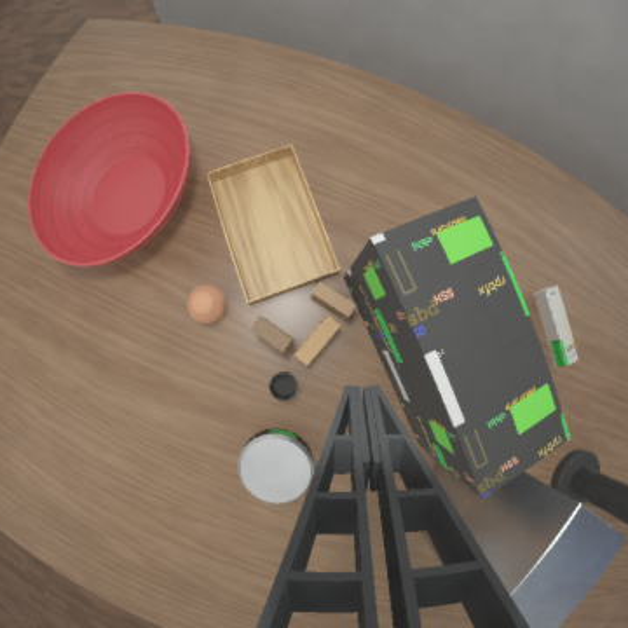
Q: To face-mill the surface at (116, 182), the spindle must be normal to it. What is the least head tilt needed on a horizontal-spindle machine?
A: 90°
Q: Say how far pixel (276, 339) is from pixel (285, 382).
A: 3.1 inches
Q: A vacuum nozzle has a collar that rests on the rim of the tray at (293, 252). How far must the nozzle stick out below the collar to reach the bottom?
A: 1.0 inches
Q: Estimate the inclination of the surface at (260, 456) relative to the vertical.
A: 90°
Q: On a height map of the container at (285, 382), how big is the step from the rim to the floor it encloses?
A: 1.0 inches
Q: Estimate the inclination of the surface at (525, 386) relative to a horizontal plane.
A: 0°
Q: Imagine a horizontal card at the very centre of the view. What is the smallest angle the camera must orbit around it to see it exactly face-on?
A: 4°
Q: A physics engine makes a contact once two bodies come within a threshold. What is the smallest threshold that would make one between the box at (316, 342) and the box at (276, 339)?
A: 0.4 inches
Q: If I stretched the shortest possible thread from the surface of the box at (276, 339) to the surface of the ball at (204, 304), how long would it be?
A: 1.6 inches
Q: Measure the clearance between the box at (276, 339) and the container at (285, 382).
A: 0.9 inches
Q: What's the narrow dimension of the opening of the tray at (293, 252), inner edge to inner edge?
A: 4.1 inches
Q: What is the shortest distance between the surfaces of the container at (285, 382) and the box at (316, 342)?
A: 0.7 inches
